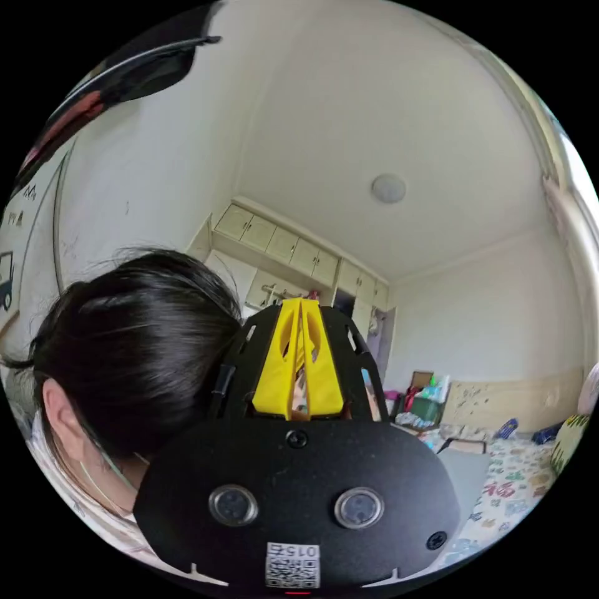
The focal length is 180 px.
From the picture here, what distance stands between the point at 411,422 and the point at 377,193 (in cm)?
306.0

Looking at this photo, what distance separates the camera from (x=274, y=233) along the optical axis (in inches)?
118.90

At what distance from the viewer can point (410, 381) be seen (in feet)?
8.020

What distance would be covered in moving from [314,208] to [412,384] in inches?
128.93

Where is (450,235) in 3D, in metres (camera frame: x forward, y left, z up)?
(2.060, -2.376, 1.079)

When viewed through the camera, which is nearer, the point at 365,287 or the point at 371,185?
the point at 371,185

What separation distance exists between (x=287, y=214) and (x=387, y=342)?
308.0 cm

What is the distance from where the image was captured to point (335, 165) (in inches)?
72.54

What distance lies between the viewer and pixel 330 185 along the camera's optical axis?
2139 mm

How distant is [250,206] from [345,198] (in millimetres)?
1616

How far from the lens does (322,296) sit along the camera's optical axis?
3.441 m

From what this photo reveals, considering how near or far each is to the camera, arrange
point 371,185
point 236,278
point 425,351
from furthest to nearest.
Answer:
1. point 236,278
2. point 425,351
3. point 371,185

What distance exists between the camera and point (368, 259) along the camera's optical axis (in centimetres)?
326.1

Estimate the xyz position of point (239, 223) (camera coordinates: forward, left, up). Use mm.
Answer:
(2796, 1047, 1408)

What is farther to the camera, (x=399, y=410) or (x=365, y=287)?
(x=365, y=287)

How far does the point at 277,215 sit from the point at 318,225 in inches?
29.68

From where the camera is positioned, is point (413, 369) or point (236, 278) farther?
point (236, 278)

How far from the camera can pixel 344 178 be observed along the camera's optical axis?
1985mm

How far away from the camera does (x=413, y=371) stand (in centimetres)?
250.0

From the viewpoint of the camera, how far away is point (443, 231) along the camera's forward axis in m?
2.070

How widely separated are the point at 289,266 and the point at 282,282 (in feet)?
1.771

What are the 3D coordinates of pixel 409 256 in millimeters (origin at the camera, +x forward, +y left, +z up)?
(2800, -1994, 873)

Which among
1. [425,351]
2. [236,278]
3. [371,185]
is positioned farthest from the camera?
[236,278]
